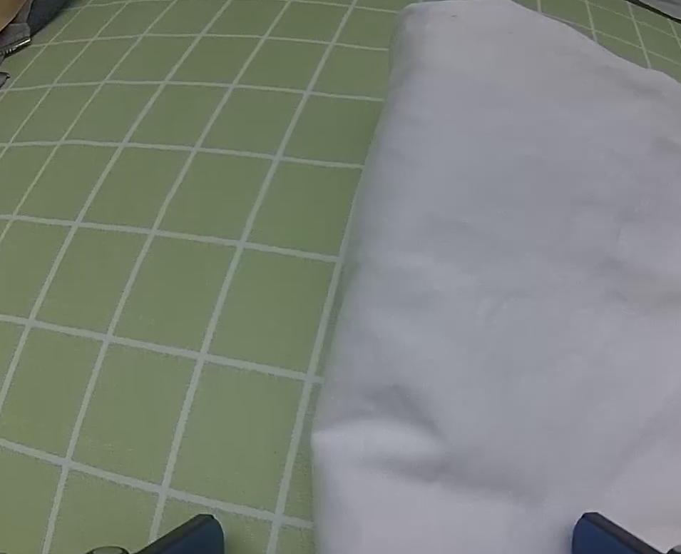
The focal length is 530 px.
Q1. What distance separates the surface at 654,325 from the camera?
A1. Approx. 0.152 m

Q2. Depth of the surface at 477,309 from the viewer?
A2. Approx. 0.143 m

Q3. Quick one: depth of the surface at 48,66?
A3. Approx. 0.276 m

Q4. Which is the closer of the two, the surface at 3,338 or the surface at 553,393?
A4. The surface at 553,393

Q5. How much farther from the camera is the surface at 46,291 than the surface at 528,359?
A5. Approx. 0.050 m

